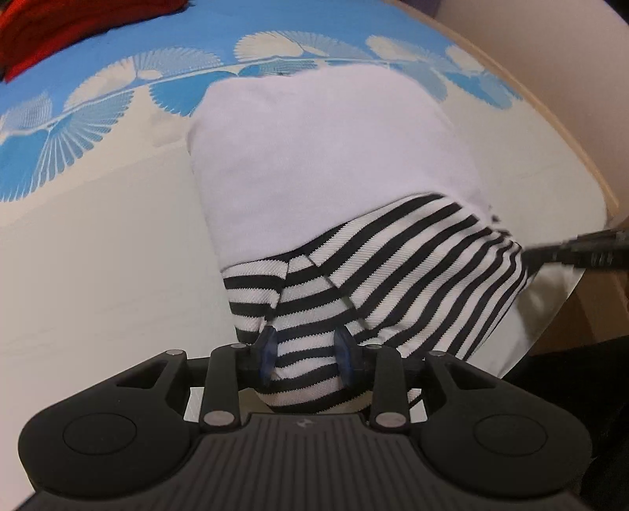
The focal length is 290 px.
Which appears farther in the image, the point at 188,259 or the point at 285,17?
the point at 285,17

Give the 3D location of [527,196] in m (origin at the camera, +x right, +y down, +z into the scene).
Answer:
(0.348, -0.108, 0.359)

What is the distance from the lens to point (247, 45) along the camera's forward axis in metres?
0.416

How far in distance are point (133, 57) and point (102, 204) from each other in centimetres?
39.5

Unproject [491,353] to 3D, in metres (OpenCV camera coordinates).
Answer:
(0.177, 0.086, 0.232)

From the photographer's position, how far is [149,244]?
0.683 feet

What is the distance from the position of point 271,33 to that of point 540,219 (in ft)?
1.999

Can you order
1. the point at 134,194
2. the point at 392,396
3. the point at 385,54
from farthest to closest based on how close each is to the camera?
the point at 385,54, the point at 134,194, the point at 392,396

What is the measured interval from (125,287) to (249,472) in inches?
7.70

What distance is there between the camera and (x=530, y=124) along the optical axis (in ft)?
1.709

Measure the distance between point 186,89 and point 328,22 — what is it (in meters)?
0.464

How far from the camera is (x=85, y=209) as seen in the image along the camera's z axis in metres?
0.214

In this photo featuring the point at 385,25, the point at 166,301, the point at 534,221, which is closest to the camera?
the point at 166,301

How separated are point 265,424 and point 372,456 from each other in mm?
25

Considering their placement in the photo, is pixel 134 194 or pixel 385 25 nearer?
pixel 134 194

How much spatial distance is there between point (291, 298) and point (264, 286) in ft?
0.053

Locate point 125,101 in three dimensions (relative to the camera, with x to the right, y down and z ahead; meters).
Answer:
(-0.261, -0.233, 0.307)

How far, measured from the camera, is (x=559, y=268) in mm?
312

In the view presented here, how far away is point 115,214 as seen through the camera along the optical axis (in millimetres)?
216

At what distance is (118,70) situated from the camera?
1.131ft

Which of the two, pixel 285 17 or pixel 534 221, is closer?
pixel 534 221

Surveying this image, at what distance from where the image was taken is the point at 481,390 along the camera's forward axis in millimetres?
64

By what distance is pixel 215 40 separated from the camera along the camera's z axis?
0.419 metres
